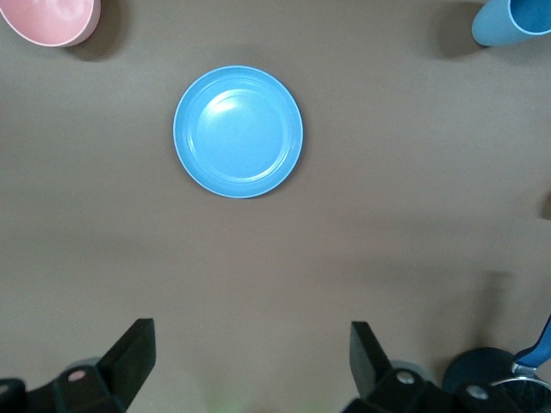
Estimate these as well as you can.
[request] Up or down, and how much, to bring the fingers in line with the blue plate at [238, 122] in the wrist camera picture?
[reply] Up: 15.1 cm
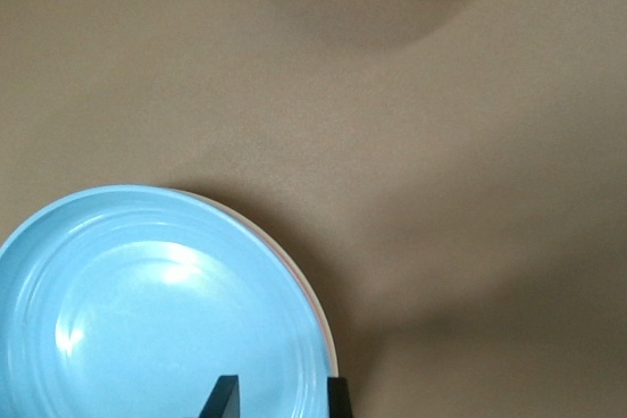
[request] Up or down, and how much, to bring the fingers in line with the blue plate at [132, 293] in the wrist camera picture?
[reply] Up: 2.2 cm
